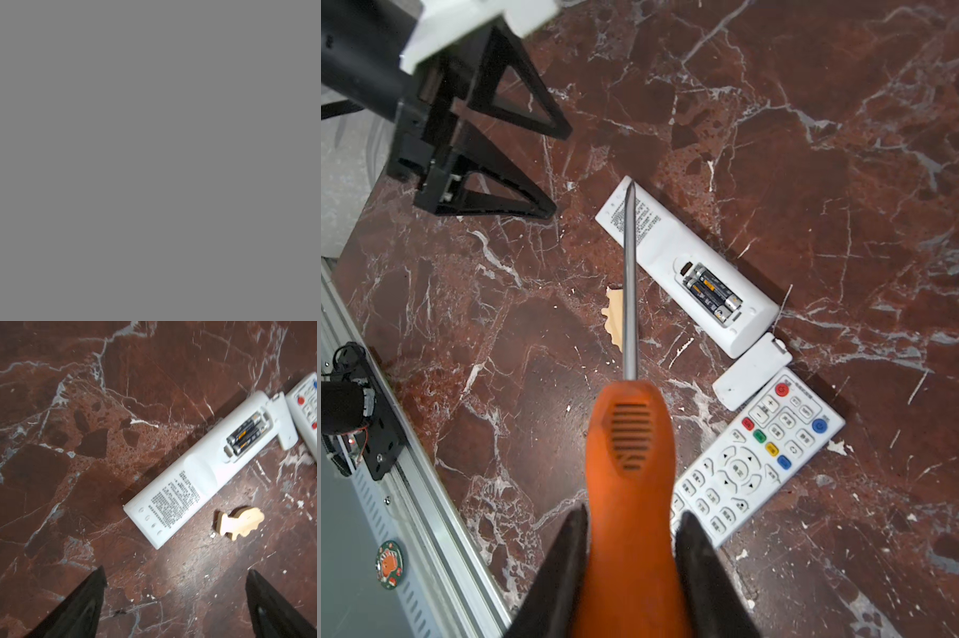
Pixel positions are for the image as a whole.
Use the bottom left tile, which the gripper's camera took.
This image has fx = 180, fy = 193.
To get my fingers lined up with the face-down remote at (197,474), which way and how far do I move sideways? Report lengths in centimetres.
About 2.3cm to the right, I think.

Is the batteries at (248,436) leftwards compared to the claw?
no

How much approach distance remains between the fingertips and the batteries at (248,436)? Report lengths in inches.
Something like 4.7in.

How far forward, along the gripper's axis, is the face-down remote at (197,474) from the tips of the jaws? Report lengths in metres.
Still 0.091m.

